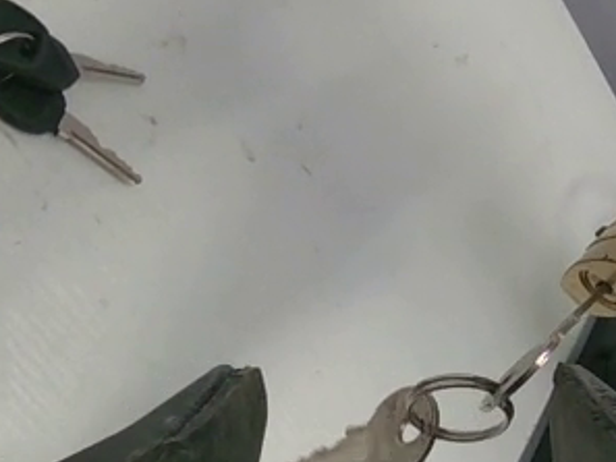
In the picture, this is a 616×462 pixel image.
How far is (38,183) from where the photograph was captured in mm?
255

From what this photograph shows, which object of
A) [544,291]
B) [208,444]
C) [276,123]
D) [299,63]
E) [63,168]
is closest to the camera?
[208,444]

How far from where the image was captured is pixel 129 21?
0.306 metres

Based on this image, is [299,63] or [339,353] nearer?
[339,353]

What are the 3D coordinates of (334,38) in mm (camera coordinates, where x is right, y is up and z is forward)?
(14, 91, 391)

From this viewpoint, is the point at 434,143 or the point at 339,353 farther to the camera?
the point at 434,143

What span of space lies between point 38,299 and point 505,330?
0.794 feet

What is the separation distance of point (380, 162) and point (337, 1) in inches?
3.37

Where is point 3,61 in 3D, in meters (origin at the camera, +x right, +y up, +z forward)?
(-0.086, 0.048, 0.244)

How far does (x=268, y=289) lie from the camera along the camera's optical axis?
0.303m

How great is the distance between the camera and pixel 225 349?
27.9 cm

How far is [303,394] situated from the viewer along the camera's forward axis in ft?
0.970

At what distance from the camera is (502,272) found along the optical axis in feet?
1.383

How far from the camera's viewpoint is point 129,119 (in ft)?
0.947

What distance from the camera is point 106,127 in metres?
0.281

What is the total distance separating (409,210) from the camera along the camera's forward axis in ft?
1.256

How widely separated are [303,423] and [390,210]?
12.0 centimetres

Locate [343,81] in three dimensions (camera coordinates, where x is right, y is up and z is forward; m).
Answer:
(0.017, 0.069, 0.383)

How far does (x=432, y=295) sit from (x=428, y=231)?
0.034 meters

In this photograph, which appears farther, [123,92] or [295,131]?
[295,131]

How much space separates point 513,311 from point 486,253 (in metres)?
0.034

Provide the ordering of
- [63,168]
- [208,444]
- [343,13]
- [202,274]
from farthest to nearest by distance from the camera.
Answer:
[343,13] > [202,274] > [63,168] > [208,444]

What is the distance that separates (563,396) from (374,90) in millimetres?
288
